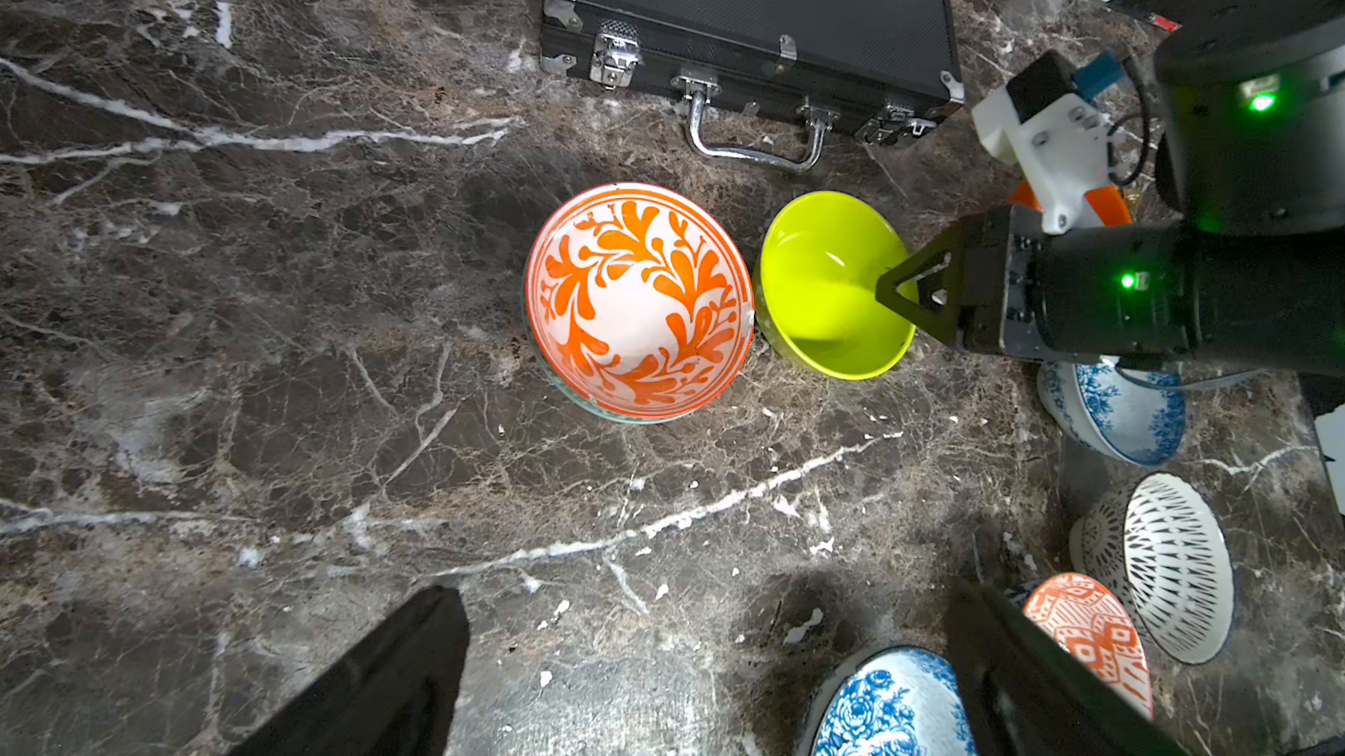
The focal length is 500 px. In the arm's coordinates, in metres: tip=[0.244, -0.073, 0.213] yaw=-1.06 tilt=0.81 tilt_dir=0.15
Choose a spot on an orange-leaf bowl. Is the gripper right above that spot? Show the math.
Orange-leaf bowl: pixel (636, 277)
Where the gripper would land: (579, 524)
Gap right in the image ≈ 0.022 m
Gap up in the image ≈ 0.127 m
Image right, in the arm's axes = (cos(yaw), sin(yaw)) = (cos(-1.06), sin(-1.06)) = (0.489, -0.872)
Image up, in the arm's axes = (-sin(yaw), cos(yaw)) = (0.872, 0.489)
Move = gap right × image right + gap up × image up = 0.022 × (0.489, -0.872) + 0.127 × (0.872, 0.489) = (0.122, 0.043) m
Goal = tip + move = (0.244, -0.073) + (0.122, 0.043) = (0.366, -0.030) m
Distance to move = √(0.122² + 0.043²) = 0.129 m
Lined up (within 0.02 m)? 0.129 ≥ 0.02, so no
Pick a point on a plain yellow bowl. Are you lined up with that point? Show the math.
Plain yellow bowl: pixel (830, 246)
Where the gripper would land: (579, 524)
Gap right in the image ≈ 0.145 m
Gap up in the image ≈ 0.157 m
Image right, in the arm's axes = (cos(yaw), sin(yaw)) = (cos(-1.06), sin(-1.06)) = (0.489, -0.872)
Image up, in the arm's axes = (-sin(yaw), cos(yaw)) = (0.872, 0.489)
Move = gap right × image right + gap up × image up = 0.145 × (0.489, -0.872) + 0.157 × (0.872, 0.489) = (0.208, -0.050) m
Goal = tip + move = (0.244, -0.073) + (0.208, -0.050) = (0.452, -0.123) m
Distance to move = √(0.208² + (-0.050)²) = 0.214 m
Lined up (within 0.02 m)? 0.214 ≥ 0.02, so no
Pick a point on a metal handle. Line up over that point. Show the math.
Metal handle: pixel (820, 118)
Where the gripper would land: (579, 524)
Gap right in the image ≈ 0.151 m
Gap up in the image ≈ 0.255 m
Image right, in the arm's axes = (cos(yaw), sin(yaw)) = (cos(-1.06), sin(-1.06)) = (0.489, -0.872)
Image up, in the arm's axes = (-sin(yaw), cos(yaw)) = (0.872, 0.489)
Move = gap right × image right + gap up × image up = 0.151 × (0.489, -0.872) + 0.255 × (0.872, 0.489) = (0.296, -0.007) m
Goal = tip + move = (0.244, -0.073) + (0.296, -0.007) = (0.540, -0.080) m
Distance to move = √(0.296² + (-0.007)²) = 0.296 m
Lined up before moving (within 0.02 m)? 0.296 ≥ 0.02, so no
